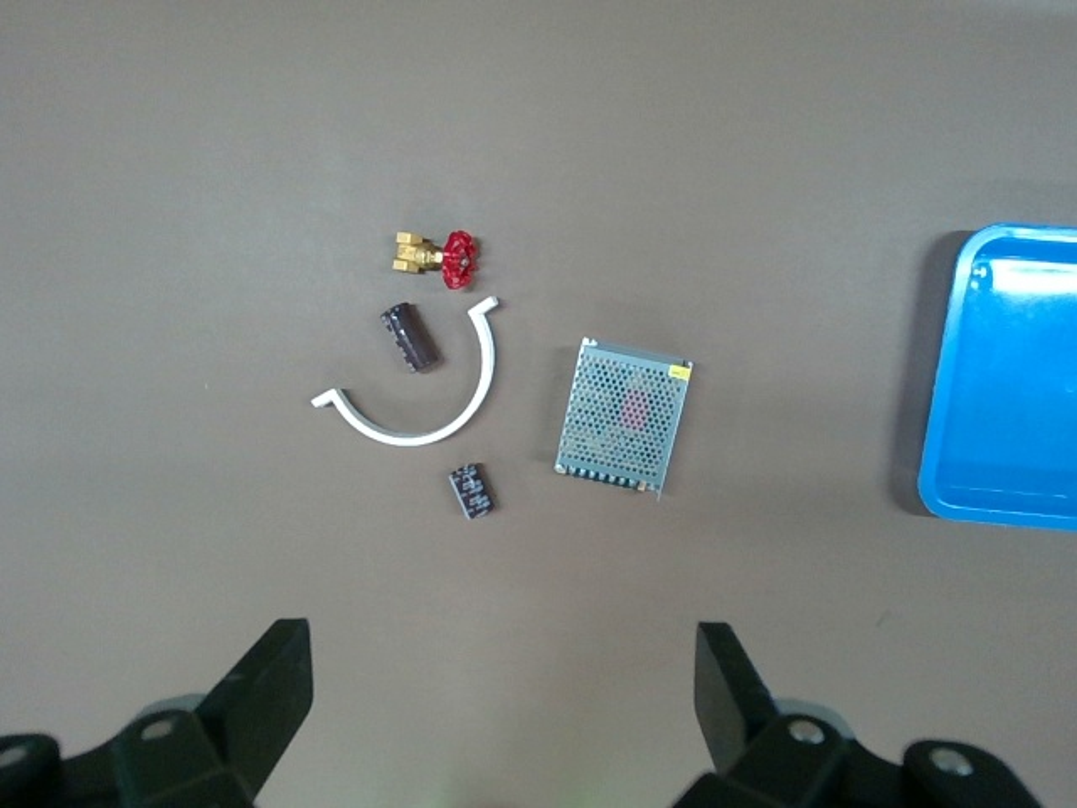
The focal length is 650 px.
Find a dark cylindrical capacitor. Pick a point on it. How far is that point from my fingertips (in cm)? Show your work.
Where the fingertips would meet: at (502, 657), depth ~ 16.4 cm
Dark cylindrical capacitor: at (401, 320), depth ~ 59.5 cm
Forward = object depth - fingertip depth = 59.5 - 16.4 = 43.1 cm
Right of the fingertips ~ -12.0 cm
Down from the fingertips ~ -14.5 cm
Total distance = sqrt(forward**2 + right**2 + down**2) = sqrt(43.1**2 + (-12.0)**2 + (-14.5)**2) = 47.0 cm
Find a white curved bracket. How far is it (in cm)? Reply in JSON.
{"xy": [334, 396], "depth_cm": 61.2}
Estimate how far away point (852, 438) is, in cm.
61.6
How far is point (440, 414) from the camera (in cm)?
63.3
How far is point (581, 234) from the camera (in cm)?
60.1
